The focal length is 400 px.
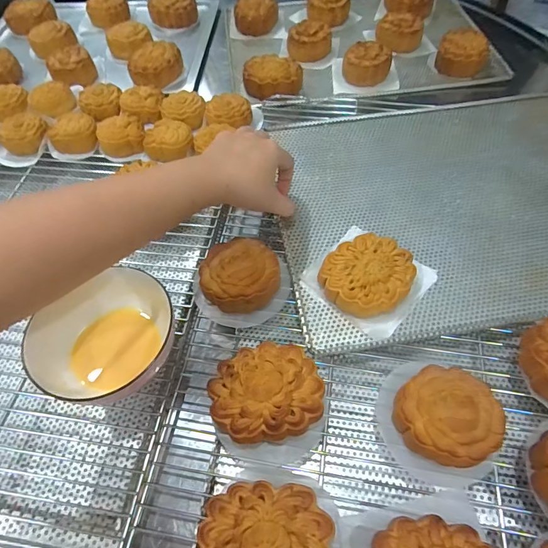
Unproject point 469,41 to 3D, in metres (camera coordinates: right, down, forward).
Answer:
(0.302, -0.359, 0.615)

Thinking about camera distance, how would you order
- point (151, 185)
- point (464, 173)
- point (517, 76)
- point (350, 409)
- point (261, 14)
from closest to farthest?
point (151, 185)
point (350, 409)
point (464, 173)
point (517, 76)
point (261, 14)

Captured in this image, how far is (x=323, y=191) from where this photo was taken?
0.464 meters

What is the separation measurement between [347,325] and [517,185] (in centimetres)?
28.5

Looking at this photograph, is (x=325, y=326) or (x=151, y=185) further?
(x=325, y=326)

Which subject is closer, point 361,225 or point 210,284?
point 210,284

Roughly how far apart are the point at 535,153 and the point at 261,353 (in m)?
0.434

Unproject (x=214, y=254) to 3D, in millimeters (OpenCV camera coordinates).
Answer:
(-57, -19, 383)

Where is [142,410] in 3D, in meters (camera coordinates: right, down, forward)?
(-0.120, 0.125, 0.363)

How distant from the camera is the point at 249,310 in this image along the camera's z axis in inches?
14.89

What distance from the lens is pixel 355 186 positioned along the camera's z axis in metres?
0.470

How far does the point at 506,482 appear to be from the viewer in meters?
0.326

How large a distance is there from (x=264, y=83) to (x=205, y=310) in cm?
38.2

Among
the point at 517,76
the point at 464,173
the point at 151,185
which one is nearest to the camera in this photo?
the point at 151,185

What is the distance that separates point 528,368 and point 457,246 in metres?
0.142

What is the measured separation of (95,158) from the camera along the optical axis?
527 mm

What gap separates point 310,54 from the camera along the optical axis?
66.2 cm

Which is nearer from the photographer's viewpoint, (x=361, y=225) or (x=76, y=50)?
(x=361, y=225)

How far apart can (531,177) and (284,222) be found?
305 millimetres

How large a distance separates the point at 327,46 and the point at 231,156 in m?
0.445

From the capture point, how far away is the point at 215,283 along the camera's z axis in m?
0.365

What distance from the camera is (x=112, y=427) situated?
35.4cm

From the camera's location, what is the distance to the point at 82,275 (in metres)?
0.261
